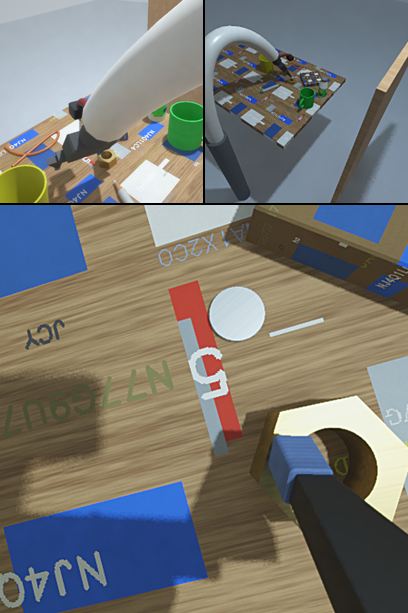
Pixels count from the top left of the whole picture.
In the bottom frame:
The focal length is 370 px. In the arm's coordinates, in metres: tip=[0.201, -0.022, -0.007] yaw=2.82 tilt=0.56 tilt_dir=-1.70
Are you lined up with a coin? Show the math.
Coin: pixel (236, 314)
Going straight down, the gripper lands at: (138, 438)
Offset right in the picture ≈ 0.034 m
Offset up in the picture ≈ 0.045 m
Picture right, in the arm's axes = (cos(yaw), sin(yaw)) = (cos(2.82), sin(2.82)) = (-0.949, 0.316)
Picture up, in the arm's axes = (-sin(yaw), cos(yaw)) = (-0.316, -0.949)
Move = offset right × picture right + offset up × picture up = 0.034 × (-0.949, 0.316) + 0.045 × (-0.316, -0.949) = (-0.046, -0.032) m
Target = tip + move = (0.201, -0.022) + (-0.046, -0.032) = (0.155, -0.054) m
Distance to move = √((-0.046)² + (-0.032)²) = 0.056 m
Lined up (within 0.02 m)? 0.056 ≥ 0.02, so no
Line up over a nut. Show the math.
Nut: pixel (361, 440)
Going straight down, the gripper lands at: (138, 438)
Offset right in the picture ≈ 0.070 m
Offset up in the picture ≈ 0.003 m
Picture right, in the arm's axes = (cos(yaw), sin(yaw)) = (cos(2.82), sin(2.82)) = (-0.949, 0.316)
Picture up, in the arm's axes = (-sin(yaw), cos(yaw)) = (-0.316, -0.949)
Move = offset right × picture right + offset up × picture up = 0.070 × (-0.949, 0.316) + 0.003 × (-0.316, -0.949) = (-0.067, 0.019) m
Target = tip + move = (0.201, -0.022) + (-0.067, 0.019) = (0.134, -0.003) m
Distance to move = √((-0.067)² + 0.019²) = 0.070 m
Already lined up (within 0.02 m)? 0.070 ≥ 0.02, so no
